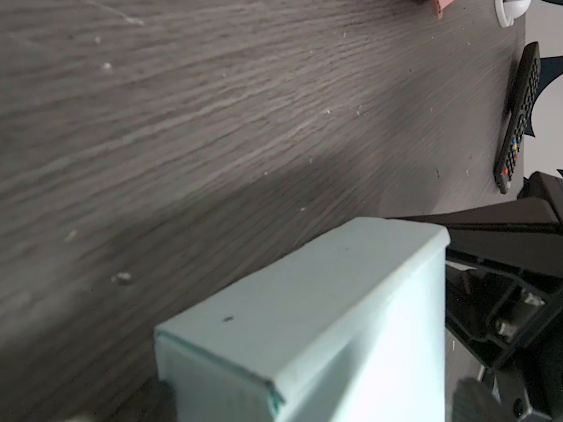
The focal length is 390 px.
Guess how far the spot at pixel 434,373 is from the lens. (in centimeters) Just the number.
14.4
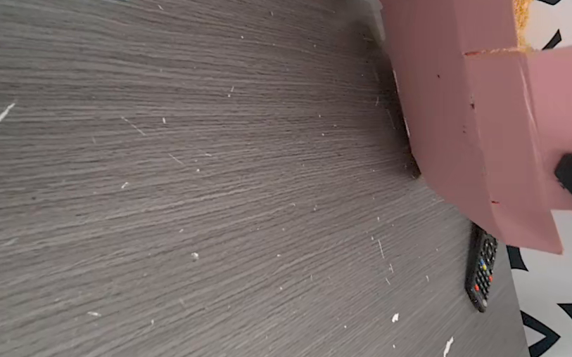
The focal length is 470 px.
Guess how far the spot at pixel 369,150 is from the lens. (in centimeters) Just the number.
43.1
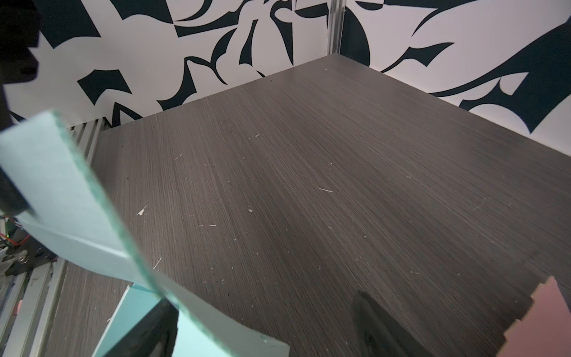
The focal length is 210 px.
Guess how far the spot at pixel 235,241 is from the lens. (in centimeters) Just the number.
27.2
